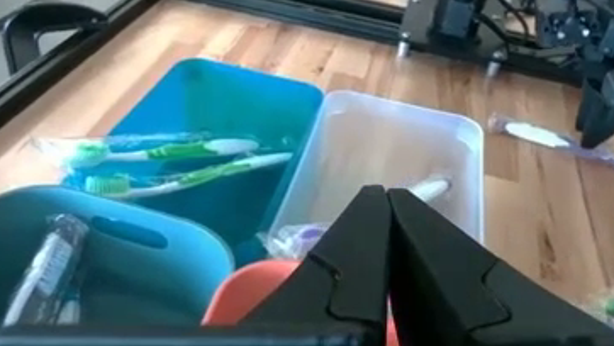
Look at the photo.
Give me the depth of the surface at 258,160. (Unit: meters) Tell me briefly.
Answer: The camera is separated from the surface at 258,160 by 0.437 m.
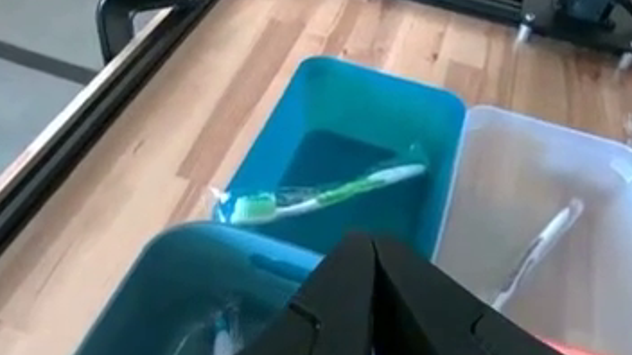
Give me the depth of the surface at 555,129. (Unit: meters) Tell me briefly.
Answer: The camera is separated from the surface at 555,129 by 0.420 m.
